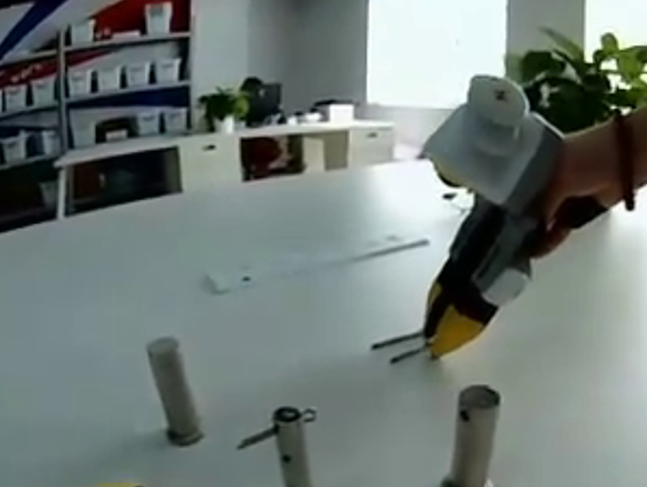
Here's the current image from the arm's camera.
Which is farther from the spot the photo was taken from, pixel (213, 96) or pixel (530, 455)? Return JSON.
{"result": "pixel (213, 96)"}

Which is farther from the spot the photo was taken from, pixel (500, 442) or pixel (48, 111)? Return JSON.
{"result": "pixel (48, 111)"}

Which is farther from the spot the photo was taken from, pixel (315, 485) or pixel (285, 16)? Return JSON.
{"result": "pixel (285, 16)"}

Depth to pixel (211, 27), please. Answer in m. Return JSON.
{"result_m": 4.87}

